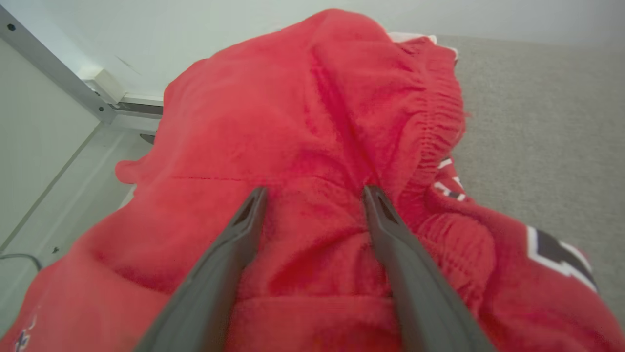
deeper of the surface at [195, 13] and the metal bar at [54, 73] = the metal bar at [54, 73]
lens-to-surface at [88, 71] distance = 54.0 cm
measured distance the pale wall at [146, 38] to the surface at [123, 122] = 28.1 cm
depth at the surface at [66, 165] = 57.5 cm
the surface at [123, 122] observed depth = 62.2 cm
